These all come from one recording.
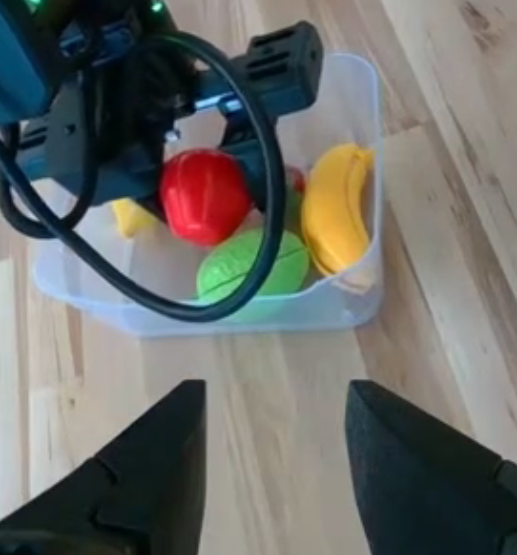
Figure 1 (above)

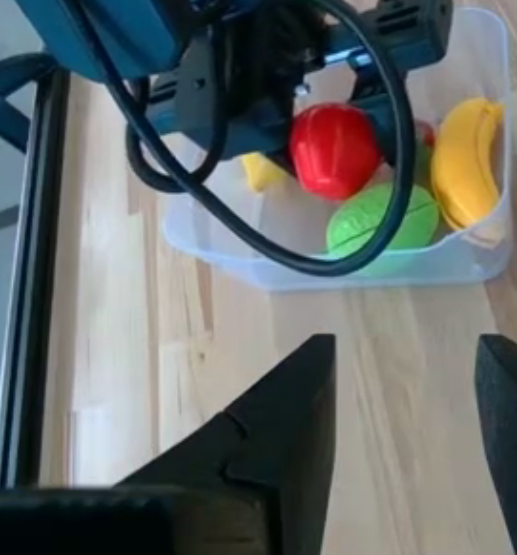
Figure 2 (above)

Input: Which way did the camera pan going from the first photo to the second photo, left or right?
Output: Left
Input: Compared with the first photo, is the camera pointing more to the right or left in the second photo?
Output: Left
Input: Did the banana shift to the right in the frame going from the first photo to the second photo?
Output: Yes
